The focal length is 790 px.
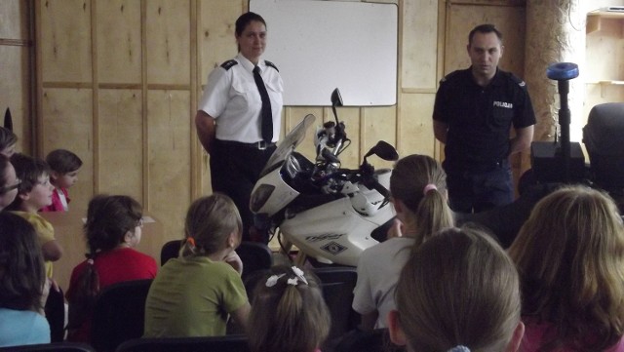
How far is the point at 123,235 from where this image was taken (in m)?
2.78

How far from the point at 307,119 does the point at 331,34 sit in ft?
8.44

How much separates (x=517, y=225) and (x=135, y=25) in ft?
12.2

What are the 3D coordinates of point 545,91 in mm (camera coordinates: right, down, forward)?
(1867, -678, 6316)

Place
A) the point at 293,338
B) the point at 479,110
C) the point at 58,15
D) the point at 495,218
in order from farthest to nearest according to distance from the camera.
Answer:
the point at 58,15, the point at 479,110, the point at 495,218, the point at 293,338

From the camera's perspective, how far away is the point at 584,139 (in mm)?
3191

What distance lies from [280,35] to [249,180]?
6.56 feet

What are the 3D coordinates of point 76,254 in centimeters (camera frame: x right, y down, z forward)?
(-112, 37, 377)

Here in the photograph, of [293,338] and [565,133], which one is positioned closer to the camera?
[293,338]

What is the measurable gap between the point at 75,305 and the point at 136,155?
3.28 m

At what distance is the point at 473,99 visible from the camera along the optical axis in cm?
404

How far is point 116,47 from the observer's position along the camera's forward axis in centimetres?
570

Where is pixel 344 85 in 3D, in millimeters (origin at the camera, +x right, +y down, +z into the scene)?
(259, -718, 6254)

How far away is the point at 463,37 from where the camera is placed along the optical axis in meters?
6.55

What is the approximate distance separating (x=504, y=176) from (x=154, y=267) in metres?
2.06

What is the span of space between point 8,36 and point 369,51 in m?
2.69

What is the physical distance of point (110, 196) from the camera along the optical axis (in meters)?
2.92

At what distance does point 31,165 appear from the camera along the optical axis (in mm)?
3279

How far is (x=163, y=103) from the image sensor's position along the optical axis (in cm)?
584

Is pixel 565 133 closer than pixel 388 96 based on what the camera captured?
Yes

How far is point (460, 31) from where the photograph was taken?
21.5ft

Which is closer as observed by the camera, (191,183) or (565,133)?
(565,133)

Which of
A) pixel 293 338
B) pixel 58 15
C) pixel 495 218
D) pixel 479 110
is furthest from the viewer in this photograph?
pixel 58 15
